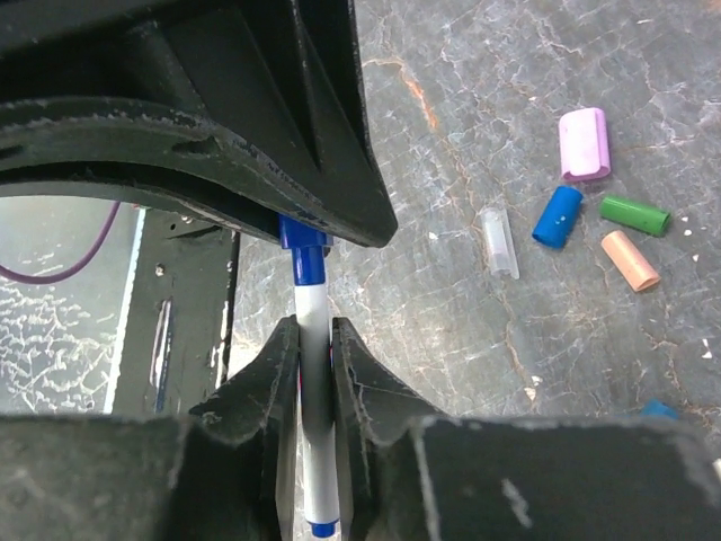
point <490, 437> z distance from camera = 3 centimeters
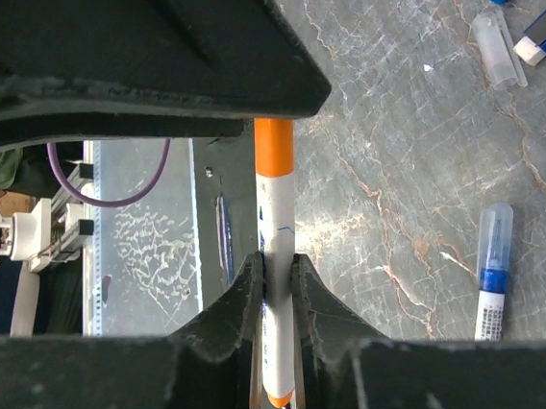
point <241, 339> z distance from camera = 8 centimeters
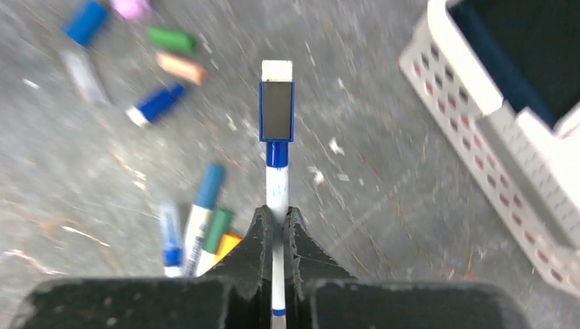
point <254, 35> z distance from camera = 26 centimeters
